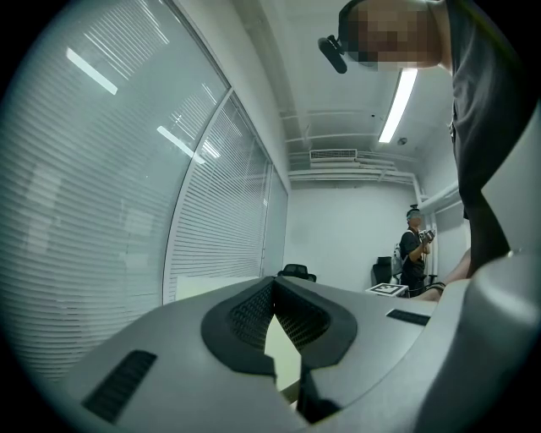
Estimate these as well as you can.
<question>Quick one: depth of the spot at pixel (300, 184) (m)? Leave out the unit.</question>
<answer>2.73</answer>
<question>which one closer to camera, the spot at pixel (352, 172) or the spot at pixel (181, 214)?</question>
<answer>spot at pixel (181, 214)</answer>
<question>Give me the depth of the spot at pixel (327, 126). (in m) Leave out the unit.</question>
<answer>1.87</answer>
<question>Let me know the depth of the spot at pixel (276, 211). (in m) Leave out the unit.</question>
<answer>1.90</answer>
<question>How far is the spot at pixel (341, 242) from where the picture was taken (m)? Leave out the unit.</question>
<answer>2.19</answer>
<question>Between the spot at pixel (352, 172) and the spot at pixel (327, 126), what's the distance (m)? Leave out the unit.</question>
<answer>0.97</answer>
<question>What is the direct line distance between the spot at pixel (346, 117) and the spot at pixel (341, 242) (m)? Leave out the unit.</question>
<answer>2.20</answer>
